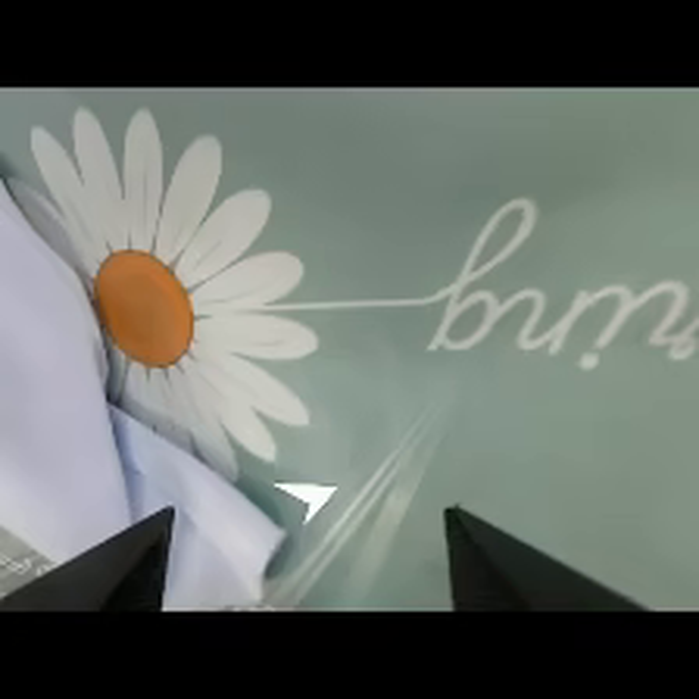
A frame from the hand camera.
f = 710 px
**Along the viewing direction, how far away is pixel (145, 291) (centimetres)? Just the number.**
23.3

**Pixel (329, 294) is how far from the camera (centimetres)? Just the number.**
20.3

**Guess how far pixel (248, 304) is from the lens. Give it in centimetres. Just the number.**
21.7

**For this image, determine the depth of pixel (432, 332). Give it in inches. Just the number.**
7.6

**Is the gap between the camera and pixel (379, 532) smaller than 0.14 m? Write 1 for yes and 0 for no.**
0

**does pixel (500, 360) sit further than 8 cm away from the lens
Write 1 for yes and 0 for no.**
1

